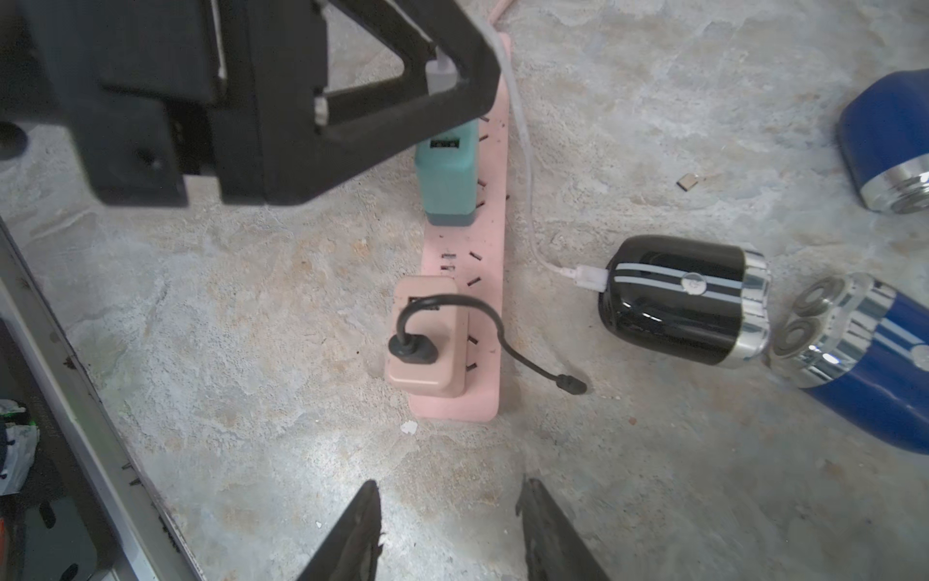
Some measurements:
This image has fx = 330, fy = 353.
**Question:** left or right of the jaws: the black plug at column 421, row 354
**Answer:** I'd say left.

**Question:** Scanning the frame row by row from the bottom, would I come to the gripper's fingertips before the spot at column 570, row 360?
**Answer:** Yes.

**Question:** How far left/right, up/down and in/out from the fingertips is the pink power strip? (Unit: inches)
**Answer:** You'd move 0.2 inches to the right, 1.3 inches up and 4.2 inches forward.

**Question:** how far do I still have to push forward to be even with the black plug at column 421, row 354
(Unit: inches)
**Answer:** Approximately 1.3 inches.

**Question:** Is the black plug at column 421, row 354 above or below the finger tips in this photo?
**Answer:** The black plug at column 421, row 354 appears above the finger tips in the photo.

